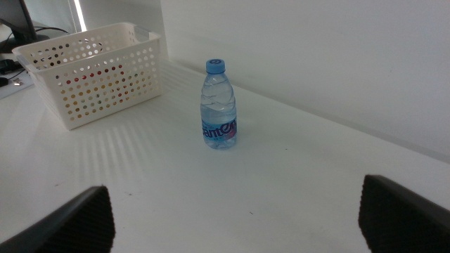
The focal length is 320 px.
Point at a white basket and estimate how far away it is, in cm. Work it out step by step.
Location: (93, 67)
Edges: (38, 89), (159, 60)
Size in pixels = √((159 − 38)² + (89 − 60)²) = 124 px
Real size ≈ 26.2 cm
Distance from the camera = focal length × real size ÷ size in pixels = 320 × 26.2 ÷ 124 = 67.6 cm
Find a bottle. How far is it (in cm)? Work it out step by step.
Location: (218, 106)
Edges: (216, 59), (219, 149)
Size in pixels = √((219 − 216)² + (149 − 59)²) = 90 px
Real size ≈ 16.3 cm
Distance from the camera = focal length × real size ÷ size in pixels = 320 × 16.3 ÷ 90 = 58.0 cm
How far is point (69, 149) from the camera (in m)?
0.62
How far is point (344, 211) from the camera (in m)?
0.46
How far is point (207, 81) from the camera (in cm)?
53.6
